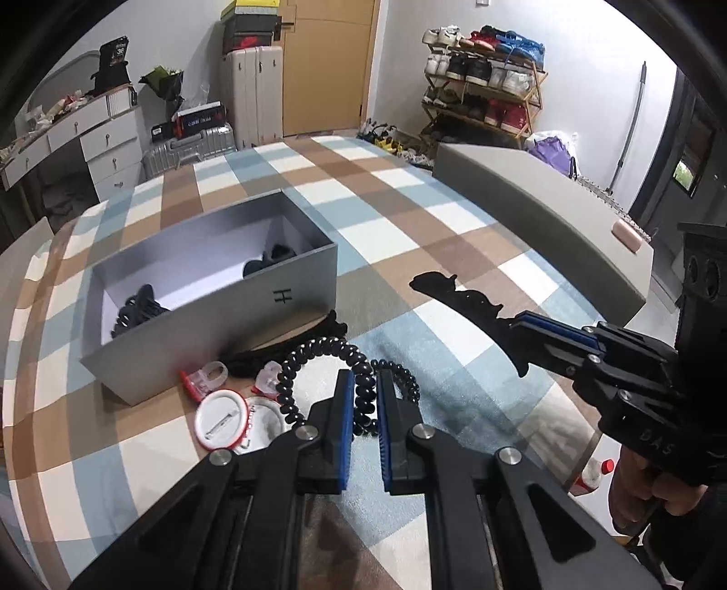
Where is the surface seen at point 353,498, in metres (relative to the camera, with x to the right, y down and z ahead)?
(-0.006, 0.106, 0.131)

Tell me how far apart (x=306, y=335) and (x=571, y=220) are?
375 mm

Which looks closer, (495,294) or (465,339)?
(465,339)

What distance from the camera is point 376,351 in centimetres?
19.7

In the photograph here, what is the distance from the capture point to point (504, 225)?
13.55 inches

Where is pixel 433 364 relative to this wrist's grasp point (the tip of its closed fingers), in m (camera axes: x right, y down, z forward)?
(0.050, 0.004, 0.063)

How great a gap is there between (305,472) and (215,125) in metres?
1.432

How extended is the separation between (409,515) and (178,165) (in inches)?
56.99

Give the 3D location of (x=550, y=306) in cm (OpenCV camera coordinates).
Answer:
(19.7, -0.5, 24.9)

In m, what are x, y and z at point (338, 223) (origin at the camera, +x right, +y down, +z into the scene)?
(-0.029, -0.096, 0.297)

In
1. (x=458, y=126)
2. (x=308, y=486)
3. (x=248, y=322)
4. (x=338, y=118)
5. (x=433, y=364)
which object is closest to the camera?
(x=308, y=486)

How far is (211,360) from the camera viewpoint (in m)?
0.168

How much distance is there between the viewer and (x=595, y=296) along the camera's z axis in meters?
0.275

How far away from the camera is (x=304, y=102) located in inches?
65.53

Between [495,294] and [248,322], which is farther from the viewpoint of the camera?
[495,294]

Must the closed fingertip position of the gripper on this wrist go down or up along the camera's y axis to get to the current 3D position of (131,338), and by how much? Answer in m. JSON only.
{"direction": "up", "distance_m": 0.018}

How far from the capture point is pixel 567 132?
89.0cm

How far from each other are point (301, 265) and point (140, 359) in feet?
0.402

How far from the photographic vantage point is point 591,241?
26.9 cm

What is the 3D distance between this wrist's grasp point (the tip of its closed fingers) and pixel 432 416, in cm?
6.7

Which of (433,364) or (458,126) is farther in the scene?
(458,126)

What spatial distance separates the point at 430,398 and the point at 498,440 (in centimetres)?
5.7

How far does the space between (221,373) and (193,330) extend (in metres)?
0.034

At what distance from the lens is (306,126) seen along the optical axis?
6.023 feet

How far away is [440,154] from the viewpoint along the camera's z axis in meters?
0.430

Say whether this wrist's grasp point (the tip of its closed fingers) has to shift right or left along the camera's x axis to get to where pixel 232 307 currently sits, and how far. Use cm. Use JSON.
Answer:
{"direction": "left", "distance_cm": 7.8}

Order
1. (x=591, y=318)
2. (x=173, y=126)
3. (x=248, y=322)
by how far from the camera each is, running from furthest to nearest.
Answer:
(x=173, y=126), (x=591, y=318), (x=248, y=322)
